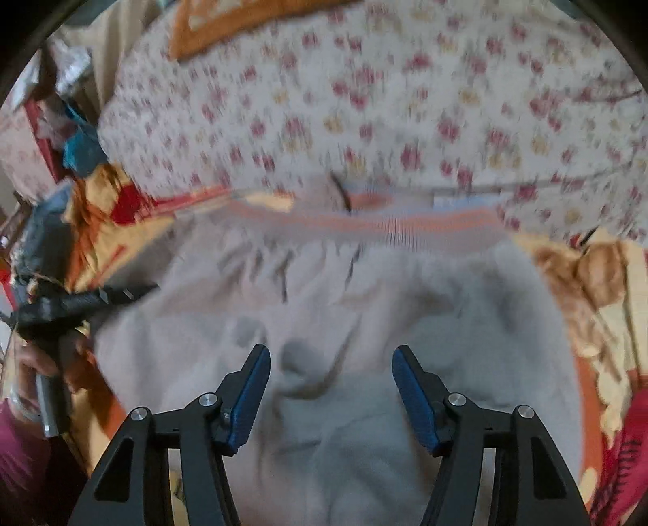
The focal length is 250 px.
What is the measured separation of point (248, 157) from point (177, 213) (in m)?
0.184

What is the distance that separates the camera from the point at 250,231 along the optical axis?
280 mm

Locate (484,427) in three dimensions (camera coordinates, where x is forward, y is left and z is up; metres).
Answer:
(0.061, -0.053, -0.048)

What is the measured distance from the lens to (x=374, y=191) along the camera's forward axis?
26.8cm

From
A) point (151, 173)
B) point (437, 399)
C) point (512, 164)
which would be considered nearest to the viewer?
point (437, 399)

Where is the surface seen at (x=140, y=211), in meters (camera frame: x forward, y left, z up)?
(0.437, 0.422, 0.170)

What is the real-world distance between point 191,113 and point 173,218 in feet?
0.688

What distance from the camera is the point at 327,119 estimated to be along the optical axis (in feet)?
0.865

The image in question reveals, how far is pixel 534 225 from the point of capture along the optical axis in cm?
22.0

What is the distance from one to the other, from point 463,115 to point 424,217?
14.7 cm

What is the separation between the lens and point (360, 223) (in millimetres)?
238

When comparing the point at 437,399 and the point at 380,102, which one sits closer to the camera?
the point at 437,399

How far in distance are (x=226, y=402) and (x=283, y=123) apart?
0.336m

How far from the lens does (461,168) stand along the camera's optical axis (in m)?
0.229

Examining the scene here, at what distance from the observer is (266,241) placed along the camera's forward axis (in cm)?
26.2

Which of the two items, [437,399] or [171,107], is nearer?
[437,399]

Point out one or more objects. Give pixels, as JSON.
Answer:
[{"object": "grey garment", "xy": [324, 307]}]

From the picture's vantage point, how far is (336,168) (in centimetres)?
28.5
